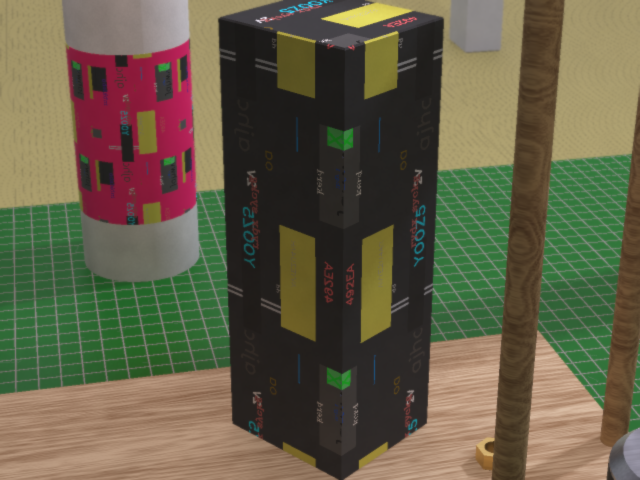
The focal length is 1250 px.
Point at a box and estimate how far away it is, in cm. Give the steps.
Location: (330, 223)
Opposite edges: (226, 240), (434, 240)
Size in the image = 434 - 226 = 208 px
True size: about 10.0 cm
Depth = focal length * true size / size in the image = 1250 * 10.0 / 208 = 60.1 cm
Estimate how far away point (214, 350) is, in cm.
72.3
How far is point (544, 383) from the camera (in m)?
0.686
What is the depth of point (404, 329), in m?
0.607
